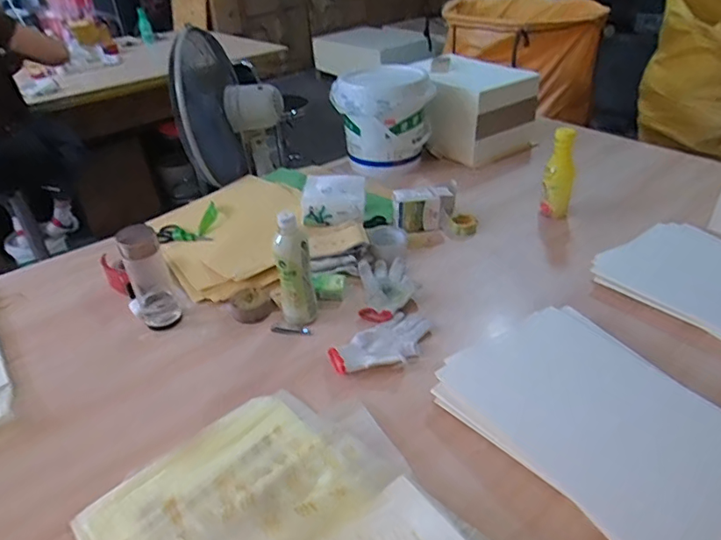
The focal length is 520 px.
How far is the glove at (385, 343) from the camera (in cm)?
87.6
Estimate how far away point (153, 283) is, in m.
0.900
